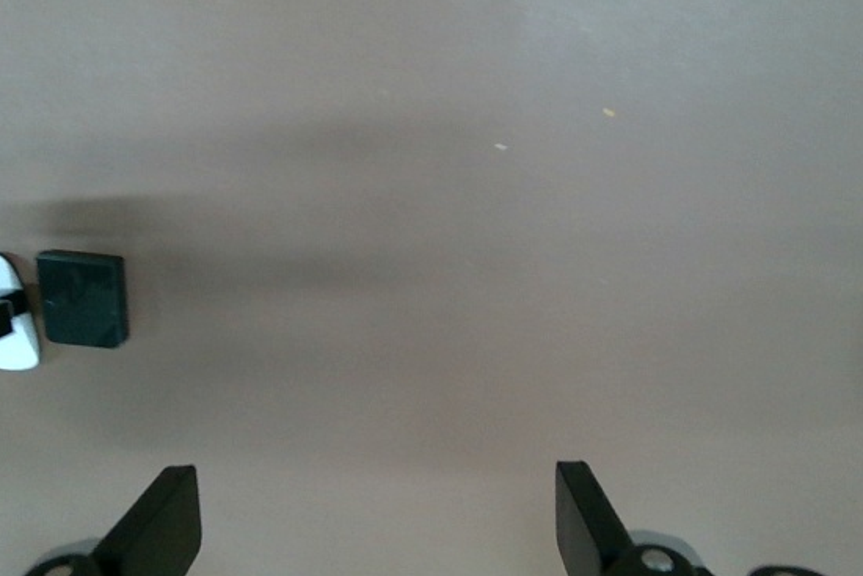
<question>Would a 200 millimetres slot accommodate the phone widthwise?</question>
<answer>Yes</answer>
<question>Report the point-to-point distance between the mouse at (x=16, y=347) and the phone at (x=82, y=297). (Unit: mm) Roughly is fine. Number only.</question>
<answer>92</answer>
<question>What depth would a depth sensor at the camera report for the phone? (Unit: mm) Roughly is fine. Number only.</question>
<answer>525</answer>
